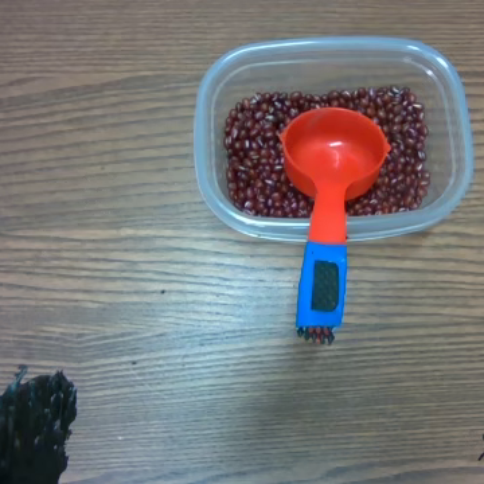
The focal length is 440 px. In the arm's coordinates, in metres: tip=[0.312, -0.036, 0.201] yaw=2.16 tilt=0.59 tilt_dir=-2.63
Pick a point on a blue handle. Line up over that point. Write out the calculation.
Blue handle: at (321, 281)
Where the gripper would land: (275, 339)
Offset right in the picture ≈ 0.021 m
Offset up in the picture ≈ 0.034 m
Picture right, in the arm's axes = (cos(yaw), sin(yaw)) = (cos(2.16), sin(2.16)) = (-0.556, 0.831)
Picture up, in the arm's axes = (-sin(yaw), cos(yaw)) = (-0.831, -0.556)
Move = offset right · picture right + offset up · picture up = 0.021 · (-0.556, 0.831) + 0.034 · (-0.831, -0.556) = (-0.040, -0.001) m
New position = tip + move = (0.312, -0.036) + (-0.040, -0.001) = (0.272, -0.037) m
Distance to move = √((-0.040)² + (-0.001)²) = 0.040 m
Lined up before moving (within 0.02 m)? 0.040 ≥ 0.02, so no
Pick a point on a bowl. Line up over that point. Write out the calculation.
Bowl: at (315, 66)
Where the gripper would land: (275, 339)
Offset right in the picture ≈ 0.022 m
Offset up in the picture ≈ 0.169 m
Picture right, in the arm's axes = (cos(yaw), sin(yaw)) = (cos(2.16), sin(2.16)) = (-0.556, 0.831)
Picture up, in the arm's axes = (-sin(yaw), cos(yaw)) = (-0.831, -0.556)
Move = offset right · picture right + offset up · picture up = 0.022 · (-0.556, 0.831) + 0.169 · (-0.831, -0.556) = (-0.153, -0.076) m
New position = tip + move = (0.312, -0.036) + (-0.153, -0.076) = (0.159, -0.112) m
Distance to move = √((-0.153)² + (-0.076)²) = 0.171 m
Lined up before moving (within 0.02 m)? 0.171 ≥ 0.02, so no
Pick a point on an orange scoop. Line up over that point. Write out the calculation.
Orange scoop: at (334, 140)
Where the gripper would land: (275, 339)
Offset right in the picture ≈ 0.037 m
Offset up in the picture ≈ 0.133 m
Picture right, in the arm's axes = (cos(yaw), sin(yaw)) = (cos(2.16), sin(2.16)) = (-0.556, 0.831)
Picture up, in the arm's axes = (-sin(yaw), cos(yaw)) = (-0.831, -0.556)
Move = offset right · picture right + offset up · picture up = 0.037 · (-0.556, 0.831) + 0.133 · (-0.831, -0.556) = (-0.131, -0.043) m
New position = tip + move = (0.312, -0.036) + (-0.131, -0.043) = (0.181, -0.079) m
Distance to move = √((-0.131)² + (-0.043)²) = 0.138 m
Lined up before moving (within 0.02 m)? 0.138 ≥ 0.02, so no
